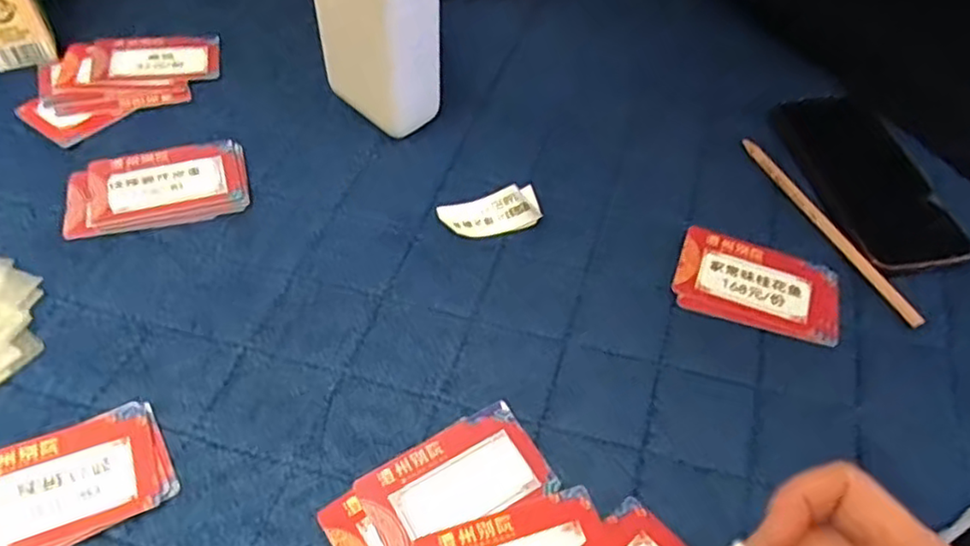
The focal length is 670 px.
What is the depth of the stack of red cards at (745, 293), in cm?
39.4
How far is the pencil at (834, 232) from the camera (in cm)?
42.4
